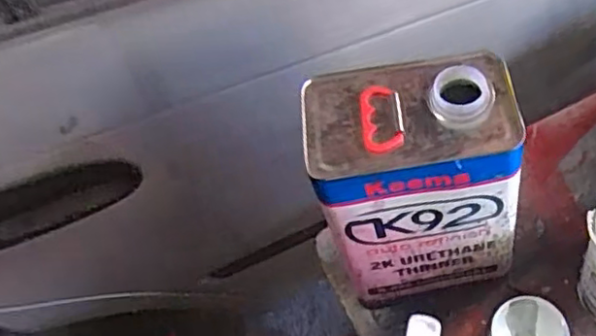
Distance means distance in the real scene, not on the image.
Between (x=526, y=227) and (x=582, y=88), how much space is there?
0.24 m

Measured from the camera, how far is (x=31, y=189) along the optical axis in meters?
0.68

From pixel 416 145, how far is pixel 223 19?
0.856ft

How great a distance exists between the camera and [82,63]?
2.136 feet

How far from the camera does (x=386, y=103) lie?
50.0 centimetres

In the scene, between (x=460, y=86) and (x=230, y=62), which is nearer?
(x=460, y=86)

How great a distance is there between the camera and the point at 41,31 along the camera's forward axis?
0.64 meters

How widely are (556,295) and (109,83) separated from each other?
482 millimetres

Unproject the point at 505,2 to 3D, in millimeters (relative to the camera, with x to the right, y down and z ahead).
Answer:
(232, -187, 691)

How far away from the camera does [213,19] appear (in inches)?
25.36

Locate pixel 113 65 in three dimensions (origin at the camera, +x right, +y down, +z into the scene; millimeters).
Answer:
(-164, -95, 652)

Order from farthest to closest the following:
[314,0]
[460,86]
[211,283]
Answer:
[211,283]
[314,0]
[460,86]

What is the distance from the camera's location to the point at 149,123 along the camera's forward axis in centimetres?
67.1

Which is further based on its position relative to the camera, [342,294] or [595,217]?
[342,294]

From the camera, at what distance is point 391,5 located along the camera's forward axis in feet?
2.16

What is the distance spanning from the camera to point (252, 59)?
66.1 cm

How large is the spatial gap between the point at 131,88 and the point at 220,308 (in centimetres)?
37.5

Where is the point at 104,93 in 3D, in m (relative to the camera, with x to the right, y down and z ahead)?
(-0.173, -0.069, 0.656)

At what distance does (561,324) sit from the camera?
589mm

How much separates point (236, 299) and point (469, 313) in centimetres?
37.4

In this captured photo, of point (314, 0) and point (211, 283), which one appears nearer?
point (314, 0)

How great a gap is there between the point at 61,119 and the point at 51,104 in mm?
16

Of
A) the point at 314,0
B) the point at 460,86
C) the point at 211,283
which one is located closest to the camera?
the point at 460,86
